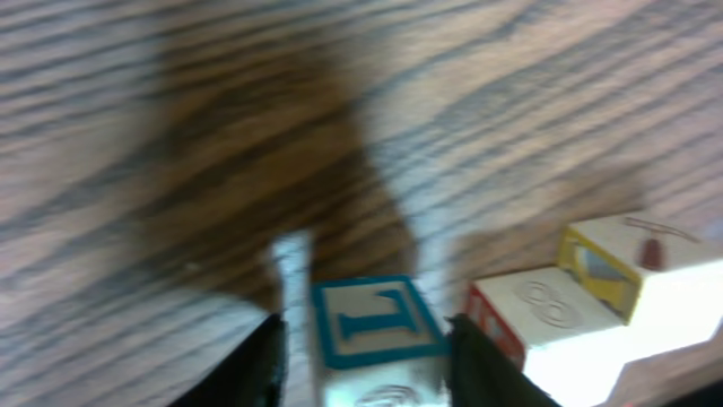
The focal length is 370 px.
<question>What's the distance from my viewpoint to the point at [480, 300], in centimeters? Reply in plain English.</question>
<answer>From the viewpoint of this photo, the point at [480, 300] is 11.0 cm away.</answer>
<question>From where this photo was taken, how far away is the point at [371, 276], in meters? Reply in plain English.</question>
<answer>The depth of the point at [371, 276] is 0.105 m.</answer>
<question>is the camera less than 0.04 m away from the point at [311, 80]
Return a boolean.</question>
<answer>False</answer>
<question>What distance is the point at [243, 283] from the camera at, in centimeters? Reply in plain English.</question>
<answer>From the lens, the point at [243, 283] is about 9.6 cm away.</answer>
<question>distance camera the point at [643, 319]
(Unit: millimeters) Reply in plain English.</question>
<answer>Seen from the camera, the point at [643, 319] lies at a depth of 95 mm.</answer>
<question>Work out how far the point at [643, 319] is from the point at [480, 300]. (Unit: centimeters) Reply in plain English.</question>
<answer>The distance from the point at [643, 319] to the point at [480, 300] is 4.1 cm.</answer>
